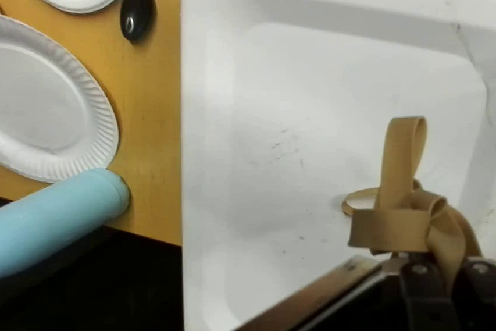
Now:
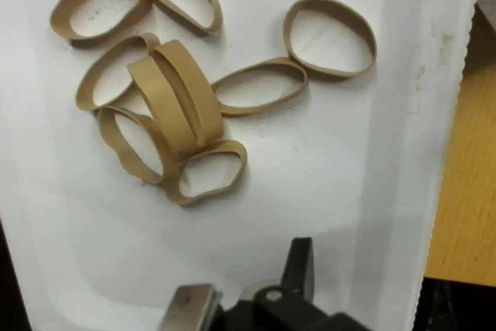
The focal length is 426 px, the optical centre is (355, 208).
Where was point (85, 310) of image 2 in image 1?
[224, 329]
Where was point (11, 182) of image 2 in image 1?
[195, 241]
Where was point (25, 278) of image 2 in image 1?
[188, 302]
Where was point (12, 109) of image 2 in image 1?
[208, 197]
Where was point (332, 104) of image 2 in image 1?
hidden
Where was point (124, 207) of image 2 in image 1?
[268, 266]
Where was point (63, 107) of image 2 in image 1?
[242, 200]
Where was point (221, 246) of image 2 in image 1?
hidden
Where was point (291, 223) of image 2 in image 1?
hidden
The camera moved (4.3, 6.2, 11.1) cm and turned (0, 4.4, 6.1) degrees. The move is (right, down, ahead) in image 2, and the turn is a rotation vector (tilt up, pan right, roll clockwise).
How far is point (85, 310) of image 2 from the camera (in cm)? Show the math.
In image 1: (224, 329)
Lens distortion: small
Corrected for the turn = (224, 329) rotated by (0, -4.4, -6.1) degrees = (201, 347)
Disparity in x = 201 - 85 = 116 px
Pixels from centre = 201 - 355 = -154 px
Depth = (focal length * move right - pixels from centre * move ahead) / disparity = (426 * 4.3 - (-154) * 11.1) / 116 = (1831.8 - (-1709.4)) / 116 = 3541.2 / 116 = 30.5 cm
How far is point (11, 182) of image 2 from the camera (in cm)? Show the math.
In image 1: (195, 241)
Lens distortion: small
Corrected for the turn = (195, 241) rotated by (0, -4.4, -6.1) degrees = (161, 261)
Disparity in x = 161 - 11 = 150 px
Pixels from centre = 161 - 355 = -194 px
Depth = (focal length * move right - pixels from centre * move ahead) / disparity = (426 * 4.3 - (-194) * 11.1) / 150 = (1831.8 - (-2153.4)) / 150 = 3985.2 / 150 = 26.6 cm
